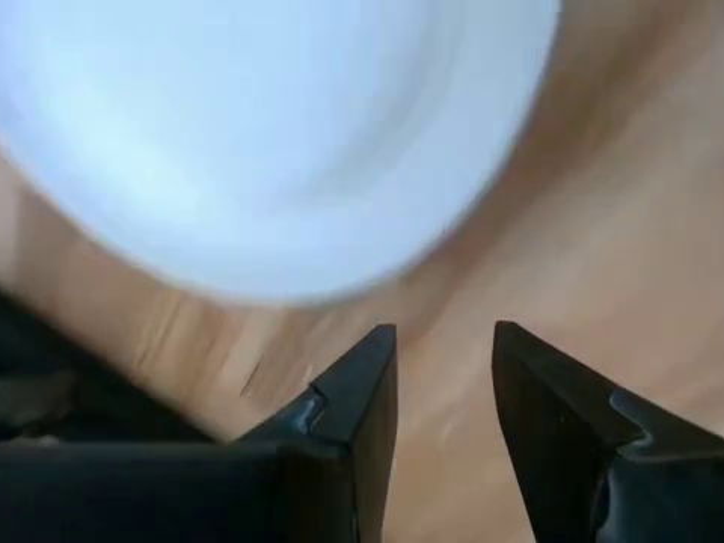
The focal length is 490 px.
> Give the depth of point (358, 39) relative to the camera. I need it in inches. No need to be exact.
6 inches
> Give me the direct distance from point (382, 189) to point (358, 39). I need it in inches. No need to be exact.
2 inches
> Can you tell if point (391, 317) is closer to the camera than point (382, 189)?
No
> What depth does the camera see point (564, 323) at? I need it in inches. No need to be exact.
7 inches
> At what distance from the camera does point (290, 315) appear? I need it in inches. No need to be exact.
9 inches
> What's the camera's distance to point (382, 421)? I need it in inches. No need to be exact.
3 inches
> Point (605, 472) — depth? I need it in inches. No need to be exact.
2 inches
